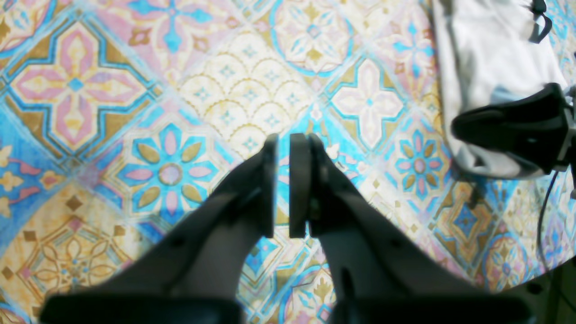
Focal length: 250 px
sensor-to-spot at (201, 222) distance (mm) = 70
sensor-to-spot at (19, 33) distance (mm) = 160
sensor-to-spot at (531, 48) distance (mm) = 334
sensor-to-spot at (453, 238) distance (mm) = 271
sensor-to-spot at (458, 179) distance (mm) = 279
sensor-to-spot at (299, 282) distance (mm) = 212
viewer distance to the spot at (429, 66) (mm) = 276
est. distance the spot at (458, 179) to the spot at (453, 238) (mm) = 67
